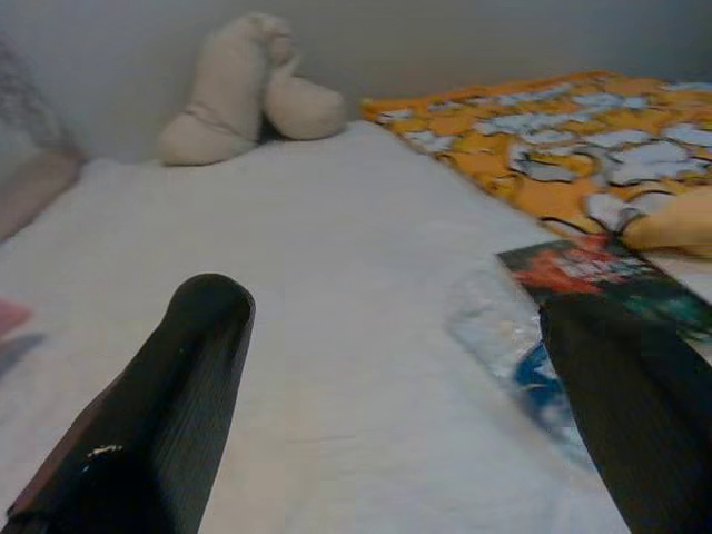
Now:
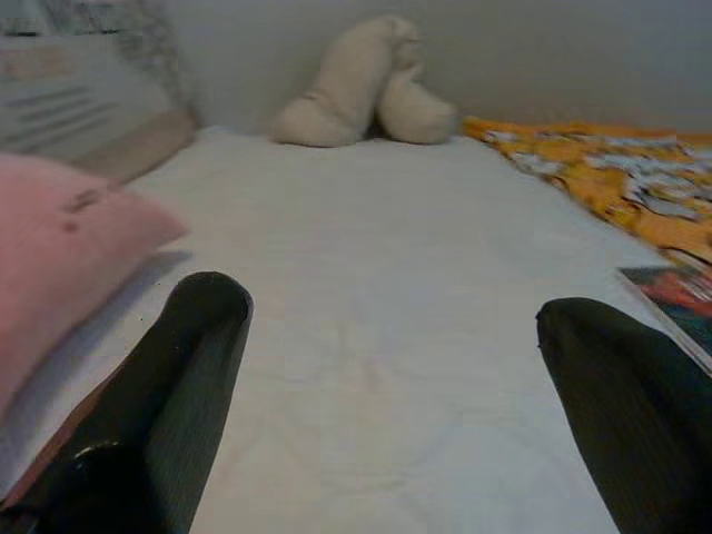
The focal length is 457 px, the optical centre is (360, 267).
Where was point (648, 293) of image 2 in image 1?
[521, 279]
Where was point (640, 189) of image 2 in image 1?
[522, 155]
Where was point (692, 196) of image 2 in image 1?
[573, 152]
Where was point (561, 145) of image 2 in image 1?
[454, 114]
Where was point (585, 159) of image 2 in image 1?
[476, 127]
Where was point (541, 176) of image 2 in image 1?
[432, 155]
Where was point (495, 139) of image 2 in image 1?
[390, 120]
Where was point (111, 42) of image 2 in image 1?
out of view
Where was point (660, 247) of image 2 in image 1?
[539, 219]
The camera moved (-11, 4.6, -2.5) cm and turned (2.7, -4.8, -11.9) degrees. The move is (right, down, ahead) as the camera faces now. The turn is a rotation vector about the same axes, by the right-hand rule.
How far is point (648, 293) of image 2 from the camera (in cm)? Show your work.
Match in image 1: (521, 279)
Lens distortion: small
With the camera's turn undone = (521, 279) rotated by (-2.7, 4.8, 11.9) degrees = (557, 340)
Parallax in x = 557 − 648 = -91 px
Pixels from centre = 557 − 360 = 197 px
Depth = (focal length × move right − pixels from centre × move ahead) ÷ parallax = (457 × (-11) − 197 × (-2.5)) ÷ (-91) = (-5027 − (-492.5)) ÷ (-91) = -4534.5 ÷ (-91) = 49.8 cm
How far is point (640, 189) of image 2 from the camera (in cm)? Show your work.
Match in image 1: (522, 155)
Lens distortion: small
With the camera's turn undone = (522, 155) rotated by (-2.7, 4.8, 11.9) degrees = (583, 214)
Parallax in x = 583 − 640 = -57 px
Pixels from centre = 583 − 360 = 223 px
Depth = (focal length × move right − pixels from centre × move ahead) ÷ parallax = (457 × (-11) − 223 × (-2.5)) ÷ (-57) = (-5027 − (-557.5)) ÷ (-57) = -4469.5 ÷ (-57) = 78.4 cm
